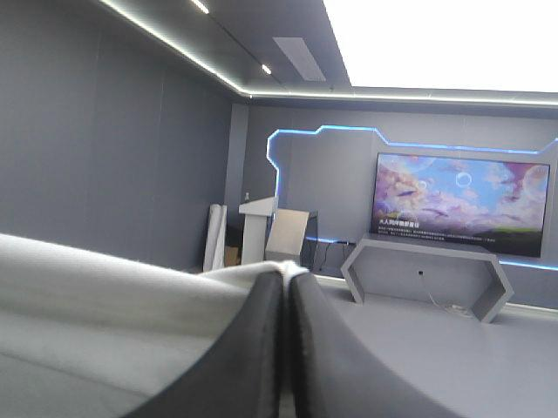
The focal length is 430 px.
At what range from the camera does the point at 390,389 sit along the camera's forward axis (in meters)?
0.068
